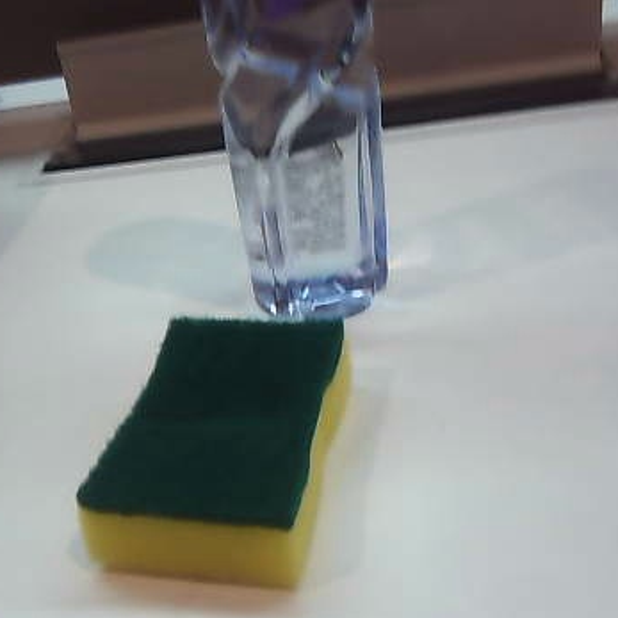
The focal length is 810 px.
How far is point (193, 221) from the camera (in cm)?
45.0
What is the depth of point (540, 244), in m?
0.372
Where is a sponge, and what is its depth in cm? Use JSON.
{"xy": [202, 488], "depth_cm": 24.2}
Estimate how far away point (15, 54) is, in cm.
61.7
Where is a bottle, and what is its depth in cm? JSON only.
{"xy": [300, 104], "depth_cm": 29.4}
